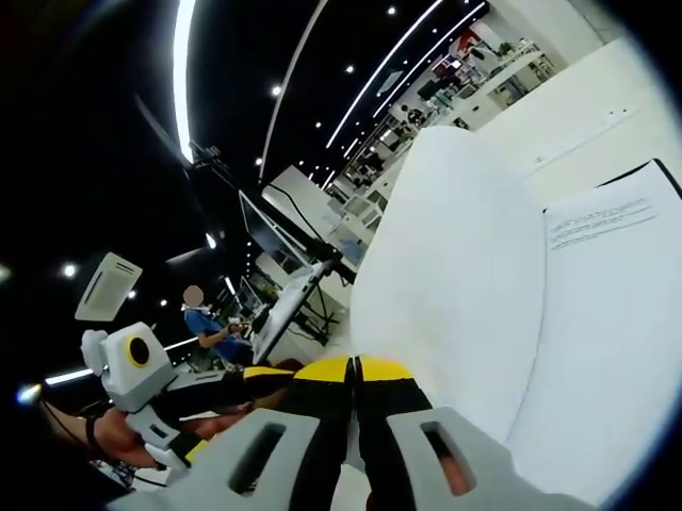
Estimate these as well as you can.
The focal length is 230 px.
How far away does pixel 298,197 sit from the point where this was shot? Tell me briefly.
From the viewpoint of this photo, pixel 298,197 is 15 feet away.

